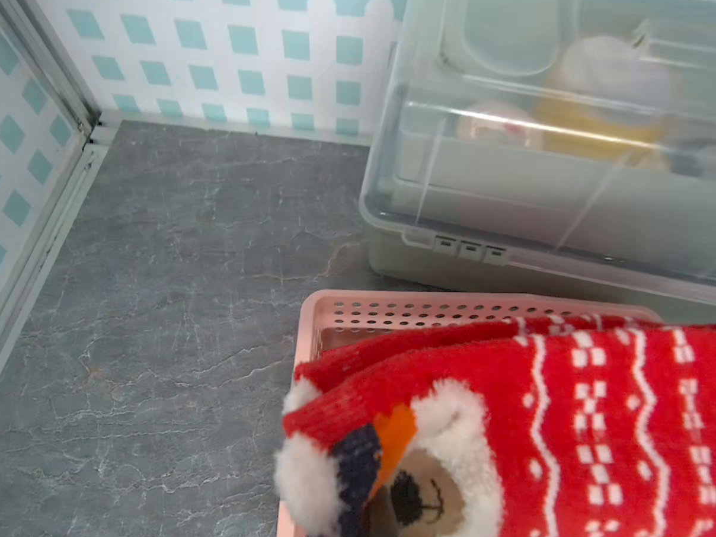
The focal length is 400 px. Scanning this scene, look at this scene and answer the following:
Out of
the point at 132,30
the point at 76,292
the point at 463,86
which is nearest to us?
the point at 463,86

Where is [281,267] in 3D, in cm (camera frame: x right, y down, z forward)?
(-8.3, -0.1, 42.7)

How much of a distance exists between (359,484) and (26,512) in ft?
1.26

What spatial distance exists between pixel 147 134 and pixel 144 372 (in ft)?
0.96

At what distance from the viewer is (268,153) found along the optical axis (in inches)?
19.67

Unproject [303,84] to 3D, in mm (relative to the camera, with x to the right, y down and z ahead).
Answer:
(-66, -207, 493)

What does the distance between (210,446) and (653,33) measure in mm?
447

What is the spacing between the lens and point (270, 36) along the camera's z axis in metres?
0.45

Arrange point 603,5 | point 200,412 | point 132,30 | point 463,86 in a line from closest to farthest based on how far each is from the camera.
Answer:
1. point 463,86
2. point 603,5
3. point 200,412
4. point 132,30

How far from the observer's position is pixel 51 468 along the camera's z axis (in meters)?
0.33

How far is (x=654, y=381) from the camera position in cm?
13.8

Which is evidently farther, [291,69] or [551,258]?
[291,69]

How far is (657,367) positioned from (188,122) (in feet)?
1.80

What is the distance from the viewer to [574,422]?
0.13 meters

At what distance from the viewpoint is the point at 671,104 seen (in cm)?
25.2

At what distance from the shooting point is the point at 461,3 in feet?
0.91

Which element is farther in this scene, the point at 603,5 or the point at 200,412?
the point at 200,412

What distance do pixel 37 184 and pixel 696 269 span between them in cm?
68.8

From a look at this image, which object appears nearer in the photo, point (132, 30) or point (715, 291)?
point (715, 291)

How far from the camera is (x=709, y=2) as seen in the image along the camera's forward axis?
0.30m

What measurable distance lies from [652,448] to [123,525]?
365 mm

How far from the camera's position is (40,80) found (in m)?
0.49

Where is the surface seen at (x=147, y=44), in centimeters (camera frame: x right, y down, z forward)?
(-24.2, -23.9, 46.7)
